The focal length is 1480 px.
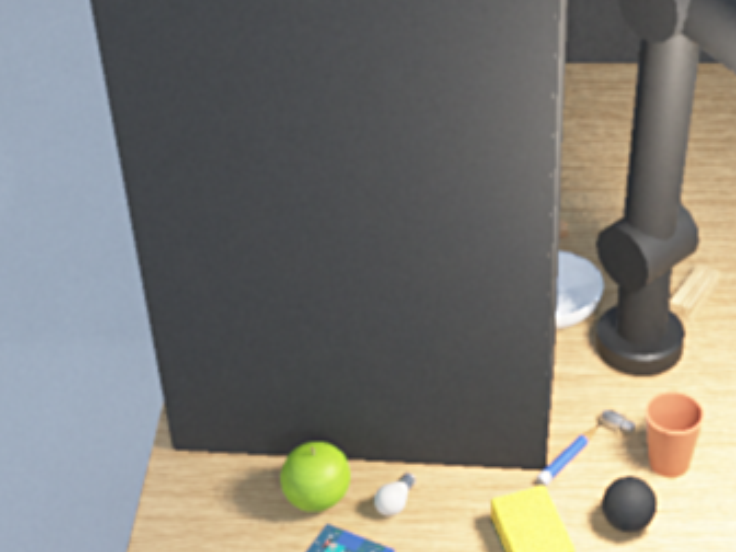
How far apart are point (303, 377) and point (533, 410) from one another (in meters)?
0.251

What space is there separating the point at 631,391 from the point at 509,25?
23.86 inches

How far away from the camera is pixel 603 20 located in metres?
2.278

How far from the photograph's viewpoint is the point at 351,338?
1.577 meters

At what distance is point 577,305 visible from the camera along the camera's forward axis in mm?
1871

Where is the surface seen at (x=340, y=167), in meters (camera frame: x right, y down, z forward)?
(-0.026, -0.105, 1.436)

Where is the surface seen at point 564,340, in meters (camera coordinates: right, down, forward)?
(0.243, 0.081, 1.829)

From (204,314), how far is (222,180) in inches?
7.06

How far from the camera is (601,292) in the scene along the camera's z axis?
71.79 inches

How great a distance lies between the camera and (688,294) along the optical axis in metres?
1.837

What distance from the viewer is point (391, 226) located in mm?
1473

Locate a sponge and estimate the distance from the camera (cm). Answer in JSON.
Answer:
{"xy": [533, 535], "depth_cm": 155.0}

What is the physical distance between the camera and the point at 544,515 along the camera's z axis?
1569mm

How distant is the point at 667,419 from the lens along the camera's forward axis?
65.04 inches

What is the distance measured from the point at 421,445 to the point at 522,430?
0.117 meters

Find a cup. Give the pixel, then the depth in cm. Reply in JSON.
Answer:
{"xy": [673, 432], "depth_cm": 158.6}
